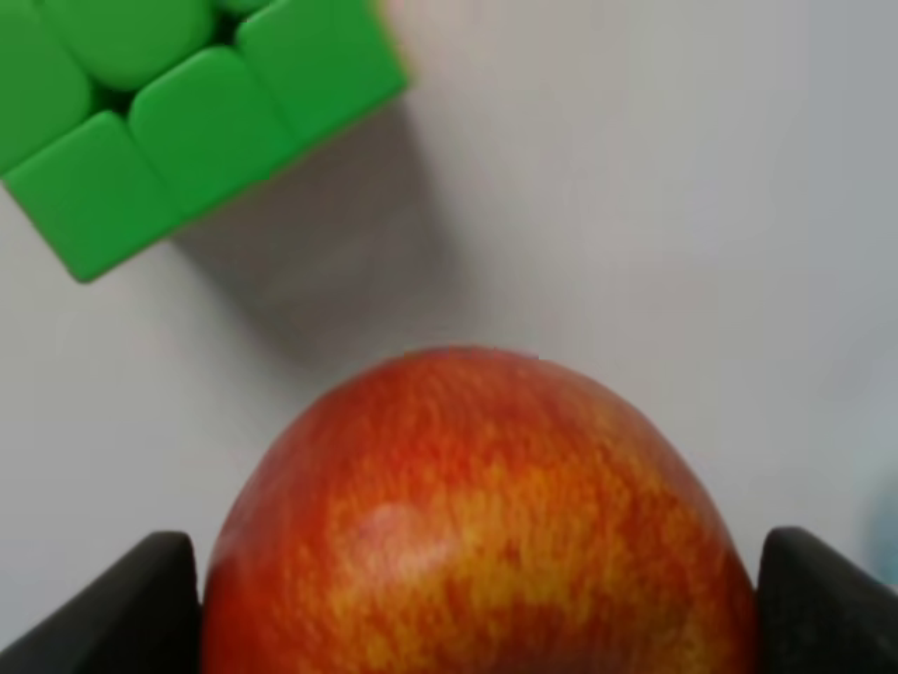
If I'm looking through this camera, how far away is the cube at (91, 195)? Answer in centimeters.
11.1 centimeters
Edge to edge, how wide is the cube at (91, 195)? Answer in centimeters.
1.7 centimeters
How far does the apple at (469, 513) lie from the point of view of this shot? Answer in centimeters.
8.9 centimeters
